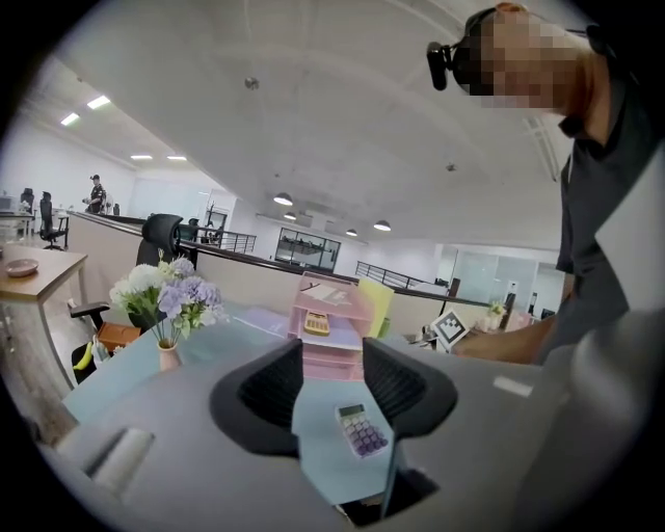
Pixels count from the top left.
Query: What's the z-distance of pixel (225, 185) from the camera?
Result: Approximately 316.4 cm
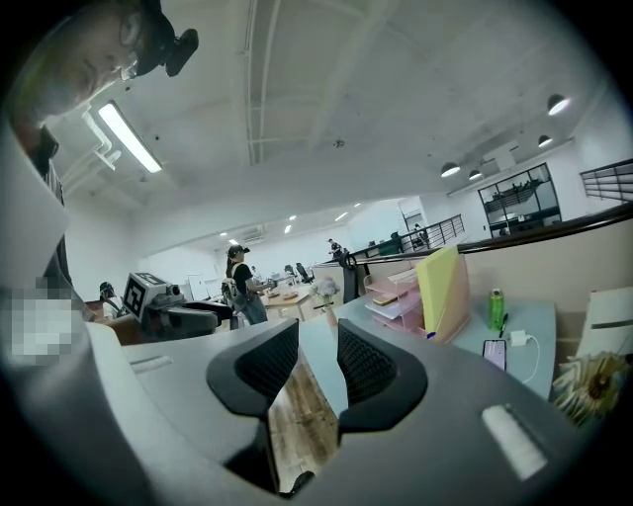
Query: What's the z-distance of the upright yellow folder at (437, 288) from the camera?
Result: Approximately 40.7 cm
